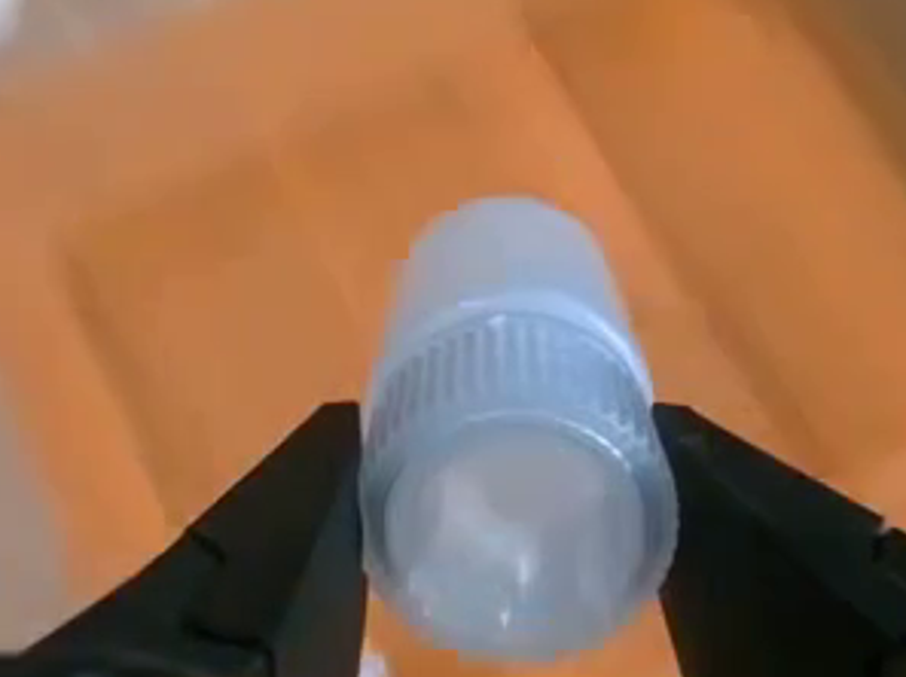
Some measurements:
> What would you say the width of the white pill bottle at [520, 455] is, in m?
0.029
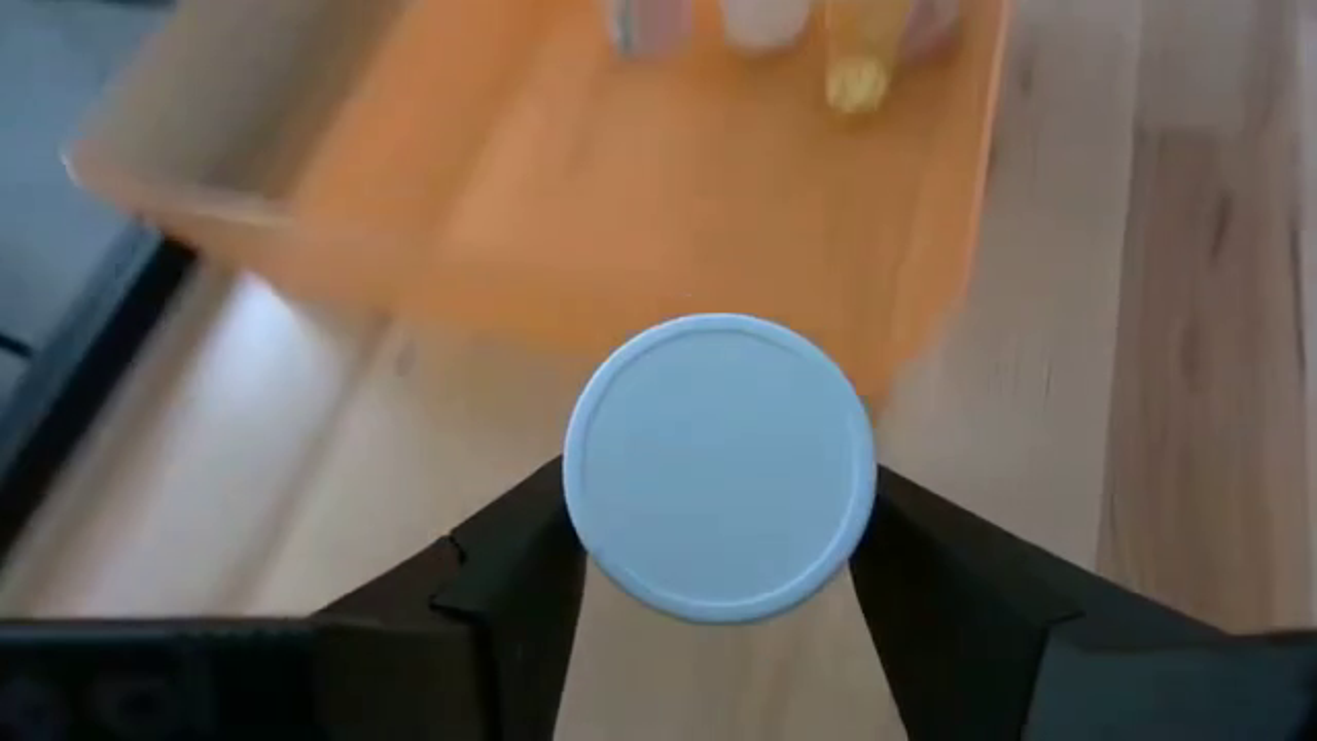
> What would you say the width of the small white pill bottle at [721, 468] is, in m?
0.036
